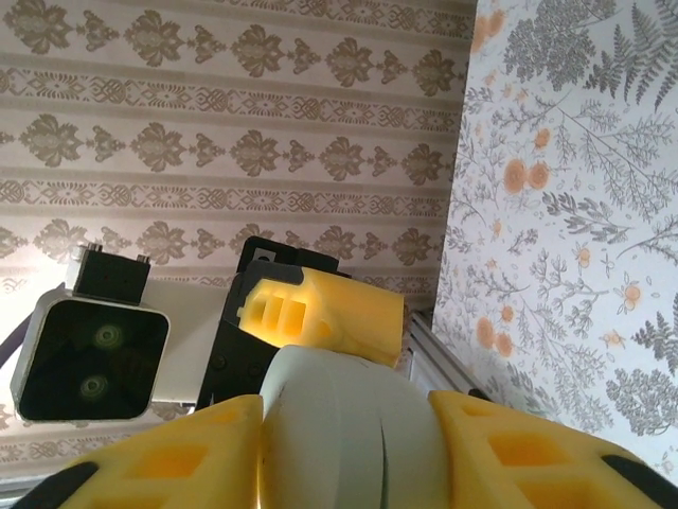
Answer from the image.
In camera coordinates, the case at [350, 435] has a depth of 2.7 inches.
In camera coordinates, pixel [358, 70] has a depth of 24.5 inches.
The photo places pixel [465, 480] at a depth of 2.6 inches.
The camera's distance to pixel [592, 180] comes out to 14.8 inches.
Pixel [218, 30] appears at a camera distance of 22.3 inches.
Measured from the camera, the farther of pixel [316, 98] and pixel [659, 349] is pixel [316, 98].
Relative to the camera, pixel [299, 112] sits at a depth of 24.5 inches.
